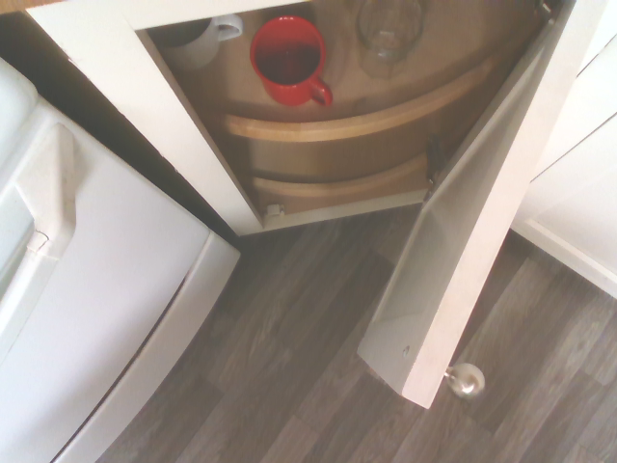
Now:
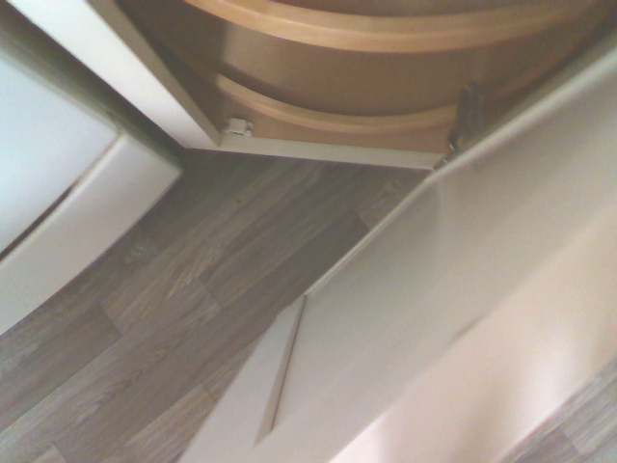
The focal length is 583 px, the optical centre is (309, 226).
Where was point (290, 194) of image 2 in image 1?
[322, 250]
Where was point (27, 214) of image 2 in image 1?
[165, 300]
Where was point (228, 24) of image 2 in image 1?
[250, 141]
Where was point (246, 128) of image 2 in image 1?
[280, 210]
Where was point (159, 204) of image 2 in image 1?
[226, 285]
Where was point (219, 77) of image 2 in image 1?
[255, 179]
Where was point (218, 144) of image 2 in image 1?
[263, 226]
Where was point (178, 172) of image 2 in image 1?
[239, 254]
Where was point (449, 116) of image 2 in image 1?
[422, 161]
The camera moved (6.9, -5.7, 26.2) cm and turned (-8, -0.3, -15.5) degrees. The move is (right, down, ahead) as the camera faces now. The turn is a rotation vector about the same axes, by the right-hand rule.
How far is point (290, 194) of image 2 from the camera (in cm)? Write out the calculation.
Match in image 1: (322, 250)
Lens distortion: small
With the camera's turn undone = (322, 250) rotated by (8, 0.3, 15.5) degrees = (329, 172)
Shift in x = 329 - 290 = 39 px
Pixels from centre = 329 - 309 = 20 px
Depth = (focal length × move right - pixels from centre × move ahead) / shift = (583 × 6.9 - 20 × 26.2) / 39 = (4022.7 - 524) / 39 = 3498.7 / 39 = 89.7 cm
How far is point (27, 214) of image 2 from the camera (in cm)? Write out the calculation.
Match in image 1: (165, 300)
Lens distortion: small
With the camera's turn undone = (165, 300) rotated by (8, 0.3, 15.5) degrees = (165, 179)
Shift in x = 165 - 27 = 138 px
Pixels from centre = 165 - 309 = -144 px
Depth = (focal length × move right - pixels from centre × move ahead) / shift = (583 × 6.9 - (-144) × 26.2) / 138 = (4022.7 - (-3772.8)) / 138 = 7795.5 / 138 = 56.5 cm
